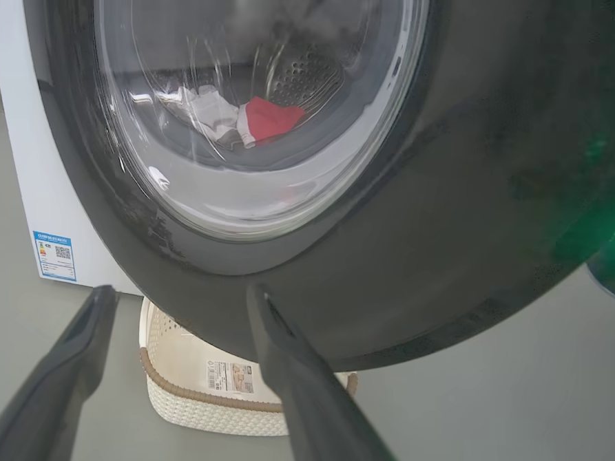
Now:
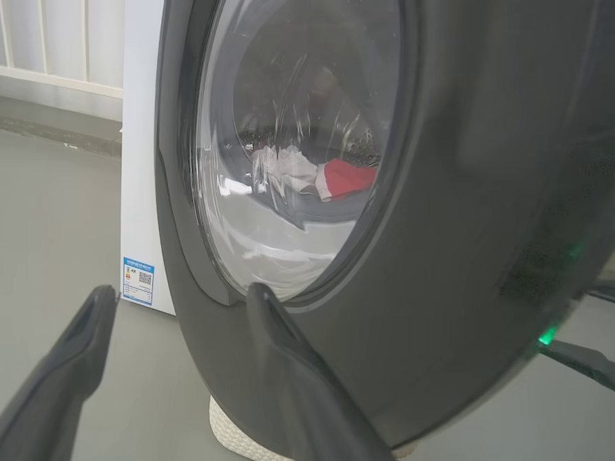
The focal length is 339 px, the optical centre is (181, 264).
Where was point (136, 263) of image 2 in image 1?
[49, 237]
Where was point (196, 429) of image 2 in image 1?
[135, 406]
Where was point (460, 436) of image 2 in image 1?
[391, 369]
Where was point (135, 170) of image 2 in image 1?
[24, 126]
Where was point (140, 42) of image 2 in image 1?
out of view
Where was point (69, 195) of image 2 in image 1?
out of view
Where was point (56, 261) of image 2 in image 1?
out of view
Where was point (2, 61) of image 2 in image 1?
out of view
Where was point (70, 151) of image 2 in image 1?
out of view
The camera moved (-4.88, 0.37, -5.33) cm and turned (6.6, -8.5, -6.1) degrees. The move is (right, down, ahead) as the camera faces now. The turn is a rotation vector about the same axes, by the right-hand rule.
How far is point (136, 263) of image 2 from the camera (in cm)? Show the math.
Same point in image 1: (49, 237)
Lens distortion: small
With the camera's turn undone = (49, 237) rotated by (-6.6, 8.5, 6.1) degrees = (106, 266)
Disparity in x = 106 - 136 = -30 px
Pixels from centre = 106 - 181 = -75 px
Depth = (focal length * move right - pixels from centre * move ahead) / disparity = (339 * (-4.88) - (-75) * (-5.33)) / (-30) = (-1654.32 - 399.75) / (-30) = -2054.07 / (-30) = 68.5 cm
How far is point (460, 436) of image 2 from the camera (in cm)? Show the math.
Same point in image 1: (391, 369)
Lens distortion: too large to triangulate
Estimated depth ~ 64.8 cm
